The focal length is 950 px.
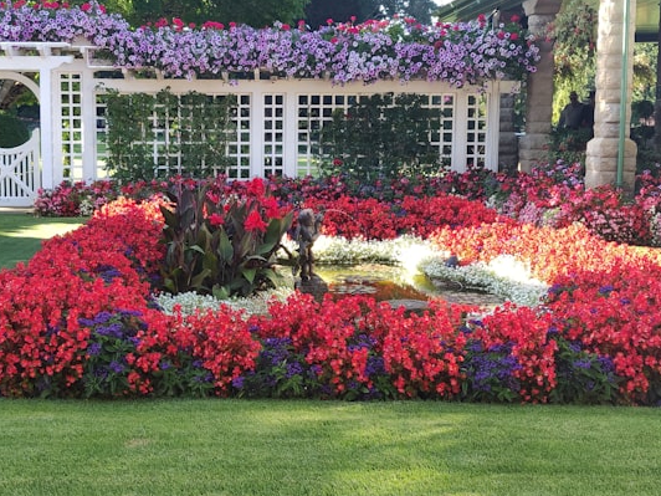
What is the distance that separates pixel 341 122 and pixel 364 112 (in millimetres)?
399

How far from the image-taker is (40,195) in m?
14.1

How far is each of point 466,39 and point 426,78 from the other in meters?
0.86

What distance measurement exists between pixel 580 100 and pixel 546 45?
3.25 meters

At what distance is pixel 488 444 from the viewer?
4165mm

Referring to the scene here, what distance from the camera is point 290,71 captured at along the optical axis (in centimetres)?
1413

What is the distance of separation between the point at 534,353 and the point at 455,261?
406 centimetres

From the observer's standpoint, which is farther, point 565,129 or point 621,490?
point 565,129

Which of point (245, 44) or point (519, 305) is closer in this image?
point (519, 305)

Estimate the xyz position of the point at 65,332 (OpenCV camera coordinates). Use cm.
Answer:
(-139, 45, 492)

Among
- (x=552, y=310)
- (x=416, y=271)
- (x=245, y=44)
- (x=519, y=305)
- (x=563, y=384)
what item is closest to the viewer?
(x=563, y=384)

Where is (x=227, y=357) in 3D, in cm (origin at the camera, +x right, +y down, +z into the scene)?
(-53, 57, 493)

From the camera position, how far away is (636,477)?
385 cm

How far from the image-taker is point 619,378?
16.6 ft

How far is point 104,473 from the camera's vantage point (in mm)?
3719

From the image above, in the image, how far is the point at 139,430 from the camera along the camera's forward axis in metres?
4.23

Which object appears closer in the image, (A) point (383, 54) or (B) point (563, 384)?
(B) point (563, 384)

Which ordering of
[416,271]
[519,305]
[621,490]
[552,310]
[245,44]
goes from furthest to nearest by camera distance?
[245,44] > [416,271] > [519,305] > [552,310] > [621,490]

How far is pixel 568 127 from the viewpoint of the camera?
1527 centimetres

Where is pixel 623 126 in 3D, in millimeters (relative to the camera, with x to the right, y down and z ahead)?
(3687, -1543, 12342)

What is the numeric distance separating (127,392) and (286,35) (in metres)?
9.89

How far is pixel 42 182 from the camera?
14438 millimetres

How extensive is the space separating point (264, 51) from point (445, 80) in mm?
2807
